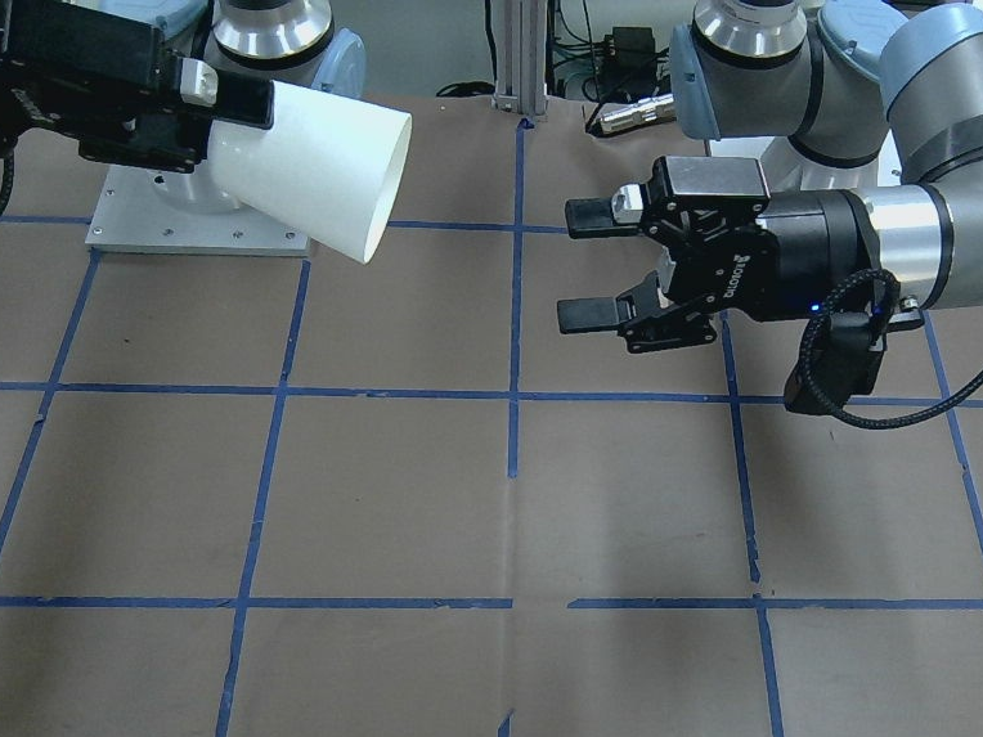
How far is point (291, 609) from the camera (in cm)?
84.0
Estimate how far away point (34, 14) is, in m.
0.365
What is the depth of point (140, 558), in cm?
86.2
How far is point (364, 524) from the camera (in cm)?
89.3
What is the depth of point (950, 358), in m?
1.026
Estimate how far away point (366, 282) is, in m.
1.039
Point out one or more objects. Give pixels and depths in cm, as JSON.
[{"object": "aluminium frame post", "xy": [521, 88], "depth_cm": 116.1}, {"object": "silver metal cylinder", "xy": [649, 111], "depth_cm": 118.0}]
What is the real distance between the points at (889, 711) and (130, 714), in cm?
67.8
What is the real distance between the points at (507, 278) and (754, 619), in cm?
48.2
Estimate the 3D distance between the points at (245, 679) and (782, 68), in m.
0.791
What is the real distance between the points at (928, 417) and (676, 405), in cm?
28.0
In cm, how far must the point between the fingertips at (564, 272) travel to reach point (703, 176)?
10.0
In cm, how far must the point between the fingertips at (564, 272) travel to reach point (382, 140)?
13.3
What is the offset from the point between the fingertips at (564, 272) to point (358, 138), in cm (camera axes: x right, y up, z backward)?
-9.7, 4.4, 9.4
